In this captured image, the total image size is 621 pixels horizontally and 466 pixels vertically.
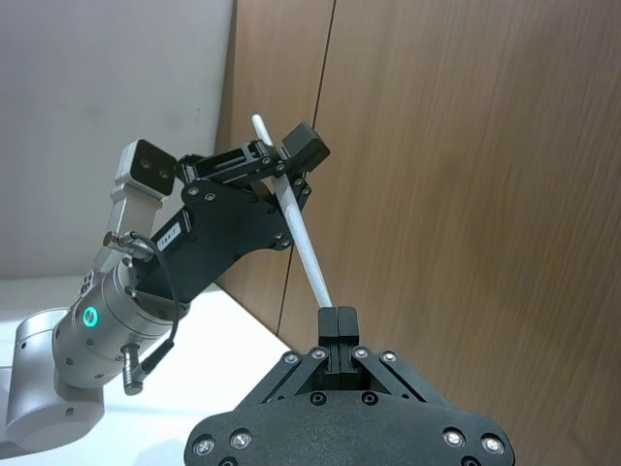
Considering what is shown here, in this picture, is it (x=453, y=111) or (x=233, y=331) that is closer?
(x=453, y=111)

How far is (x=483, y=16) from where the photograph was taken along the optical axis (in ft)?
1.231

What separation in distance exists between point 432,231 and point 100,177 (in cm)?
65.4

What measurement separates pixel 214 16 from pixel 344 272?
0.581 m

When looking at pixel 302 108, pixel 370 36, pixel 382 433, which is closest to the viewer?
pixel 382 433

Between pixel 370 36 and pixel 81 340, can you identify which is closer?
pixel 81 340

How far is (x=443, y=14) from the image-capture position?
408 mm

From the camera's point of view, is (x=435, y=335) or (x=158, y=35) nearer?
(x=435, y=335)

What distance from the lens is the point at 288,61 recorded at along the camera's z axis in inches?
24.72

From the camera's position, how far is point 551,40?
1.083ft

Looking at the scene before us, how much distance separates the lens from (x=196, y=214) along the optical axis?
0.220m

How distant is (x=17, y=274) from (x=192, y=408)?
509 millimetres

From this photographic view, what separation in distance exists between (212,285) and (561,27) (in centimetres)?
75.7

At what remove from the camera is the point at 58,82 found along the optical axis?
67.4 cm

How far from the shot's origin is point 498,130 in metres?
0.370

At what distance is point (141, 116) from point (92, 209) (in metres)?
0.212

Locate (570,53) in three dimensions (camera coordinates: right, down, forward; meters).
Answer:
(0.220, -0.152, 0.320)

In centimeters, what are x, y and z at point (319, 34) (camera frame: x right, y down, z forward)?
(1.6, -29.6, 56.5)

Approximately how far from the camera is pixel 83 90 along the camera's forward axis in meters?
0.696

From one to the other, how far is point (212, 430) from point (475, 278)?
1.170ft

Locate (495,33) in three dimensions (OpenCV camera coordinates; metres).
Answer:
(0.181, -0.194, 0.368)

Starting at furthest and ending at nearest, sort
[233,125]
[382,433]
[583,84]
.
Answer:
1. [233,125]
2. [583,84]
3. [382,433]

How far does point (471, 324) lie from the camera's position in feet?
1.310
